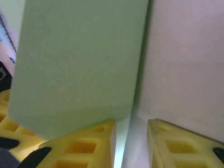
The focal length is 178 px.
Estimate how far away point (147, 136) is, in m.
0.092
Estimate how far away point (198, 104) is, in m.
0.069
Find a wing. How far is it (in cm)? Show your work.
Position in the image: (80, 47)
Edges: (20, 35), (139, 54)
Size in pixels = sqrt((139 - 20)^2 + (54 - 35)^2) = 121 px
Actual size ≈ 4.9 cm
Depth = focal length * actual size / size in pixels = 178 * 4.9 / 121 = 7.2 cm
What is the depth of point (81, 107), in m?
0.081
